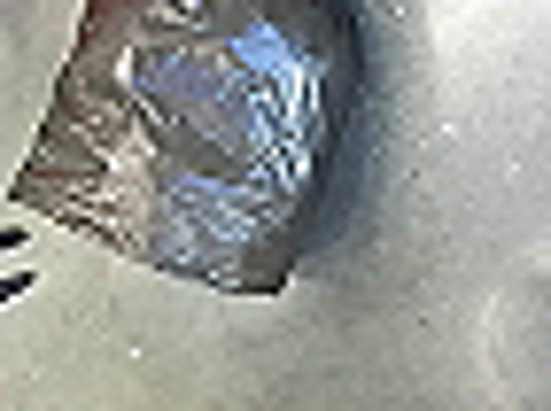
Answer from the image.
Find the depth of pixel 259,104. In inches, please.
24.0

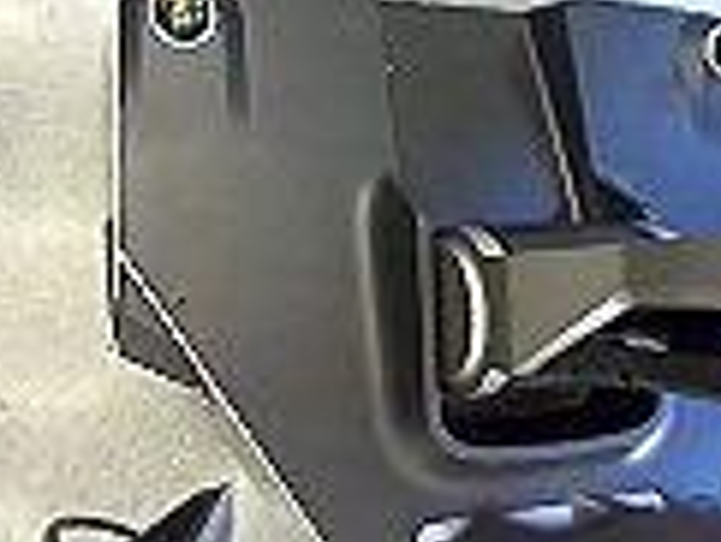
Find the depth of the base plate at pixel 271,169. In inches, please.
16.9

